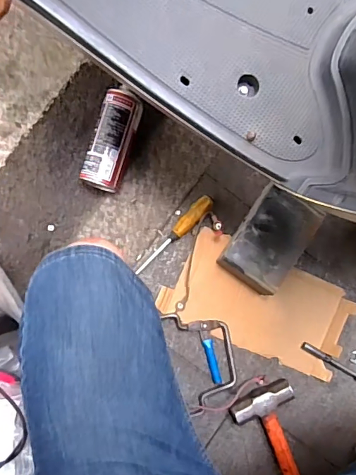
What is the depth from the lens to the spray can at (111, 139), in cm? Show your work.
Edges: (128, 89), (96, 188)
Actual size across the line of sight ≈ 17.9 cm
Size in pixels = √((128 − 96)² + (188 − 89)²) = 104 px
Focal length ≈ 430 px
Depth = focal length × actual size ÷ size in pixels = 430 × 17.9 ÷ 104 = 74.0 cm
